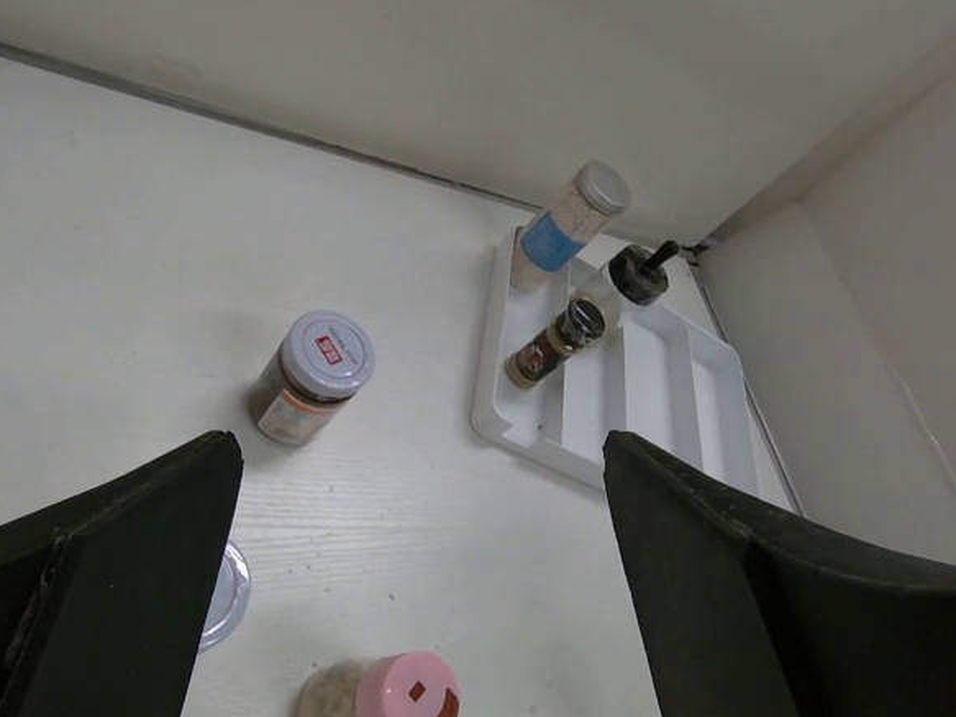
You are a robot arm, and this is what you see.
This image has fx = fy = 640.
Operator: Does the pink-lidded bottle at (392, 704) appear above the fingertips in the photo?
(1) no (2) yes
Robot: (1)
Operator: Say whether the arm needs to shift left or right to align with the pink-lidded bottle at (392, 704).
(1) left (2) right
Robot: (1)
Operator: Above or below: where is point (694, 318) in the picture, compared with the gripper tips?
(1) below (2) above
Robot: (2)
